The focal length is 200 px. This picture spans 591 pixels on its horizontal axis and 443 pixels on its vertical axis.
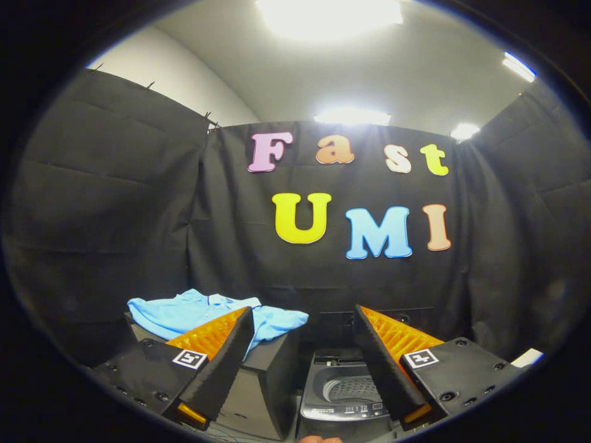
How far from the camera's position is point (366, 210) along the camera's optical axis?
1.03 metres

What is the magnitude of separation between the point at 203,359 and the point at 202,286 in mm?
1039

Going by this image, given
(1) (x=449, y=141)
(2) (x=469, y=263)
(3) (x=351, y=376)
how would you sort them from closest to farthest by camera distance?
(3) (x=351, y=376) → (2) (x=469, y=263) → (1) (x=449, y=141)

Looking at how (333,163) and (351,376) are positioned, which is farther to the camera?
(333,163)

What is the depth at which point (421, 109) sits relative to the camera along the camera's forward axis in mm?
1881

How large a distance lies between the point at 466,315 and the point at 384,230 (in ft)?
2.71

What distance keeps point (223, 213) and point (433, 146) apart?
1442 millimetres

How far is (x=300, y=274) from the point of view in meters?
1.02

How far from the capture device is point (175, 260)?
895 mm

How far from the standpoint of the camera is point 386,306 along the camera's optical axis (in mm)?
895

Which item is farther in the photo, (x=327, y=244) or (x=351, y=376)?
(x=327, y=244)

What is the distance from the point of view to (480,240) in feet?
2.49

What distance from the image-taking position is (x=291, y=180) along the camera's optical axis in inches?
45.23

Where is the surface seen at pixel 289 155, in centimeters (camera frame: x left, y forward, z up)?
(4.0, 118.2, 46.3)

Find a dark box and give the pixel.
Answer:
(272, 381)

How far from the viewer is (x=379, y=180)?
106.1 cm

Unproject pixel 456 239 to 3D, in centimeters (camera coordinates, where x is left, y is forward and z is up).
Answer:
(-92.8, 89.1, -10.5)

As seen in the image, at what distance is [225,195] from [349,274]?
0.84 meters
